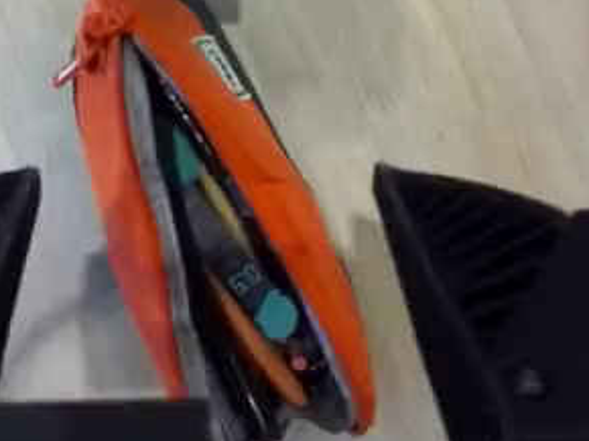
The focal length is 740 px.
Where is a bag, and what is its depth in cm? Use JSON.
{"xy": [232, 277], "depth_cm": 34.4}
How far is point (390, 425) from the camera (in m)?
0.367
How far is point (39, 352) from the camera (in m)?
0.381
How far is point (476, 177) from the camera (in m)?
0.381
